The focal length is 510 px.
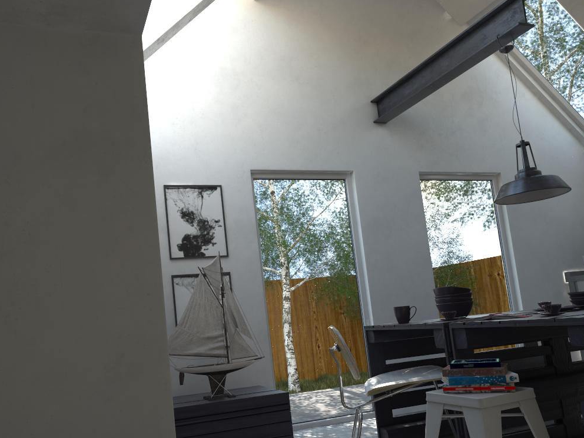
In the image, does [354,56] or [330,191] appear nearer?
[330,191]

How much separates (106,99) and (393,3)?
4.01 meters

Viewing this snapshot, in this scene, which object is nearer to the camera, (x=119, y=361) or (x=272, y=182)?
(x=119, y=361)

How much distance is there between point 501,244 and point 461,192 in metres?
0.66

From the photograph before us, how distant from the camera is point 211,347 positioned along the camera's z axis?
132 inches

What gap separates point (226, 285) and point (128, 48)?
180 centimetres

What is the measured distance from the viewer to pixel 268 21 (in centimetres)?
467

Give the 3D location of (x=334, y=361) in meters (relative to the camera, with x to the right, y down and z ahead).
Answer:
(0.34, 1.20, 4.33)

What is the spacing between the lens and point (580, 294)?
10.4ft

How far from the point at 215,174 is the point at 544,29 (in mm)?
3569

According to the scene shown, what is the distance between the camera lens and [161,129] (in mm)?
4026

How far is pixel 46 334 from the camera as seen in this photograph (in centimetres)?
176

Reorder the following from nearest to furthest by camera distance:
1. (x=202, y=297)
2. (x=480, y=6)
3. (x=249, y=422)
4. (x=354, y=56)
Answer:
(x=249, y=422) < (x=202, y=297) < (x=354, y=56) < (x=480, y=6)

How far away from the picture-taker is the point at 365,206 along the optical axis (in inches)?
184

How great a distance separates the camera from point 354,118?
15.9ft

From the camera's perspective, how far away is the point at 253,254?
4131 millimetres

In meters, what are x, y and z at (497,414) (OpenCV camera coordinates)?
(0.84, 0.81, 2.19)

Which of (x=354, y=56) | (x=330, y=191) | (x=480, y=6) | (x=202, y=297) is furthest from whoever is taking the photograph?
(x=480, y=6)

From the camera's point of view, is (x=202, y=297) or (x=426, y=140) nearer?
(x=202, y=297)

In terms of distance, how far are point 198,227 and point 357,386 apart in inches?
74.8

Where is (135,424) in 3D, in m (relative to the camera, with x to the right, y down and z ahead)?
(-0.59, 0.77, 1.83)

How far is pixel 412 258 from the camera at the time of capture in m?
4.78

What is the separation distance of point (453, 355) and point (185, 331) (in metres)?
1.63
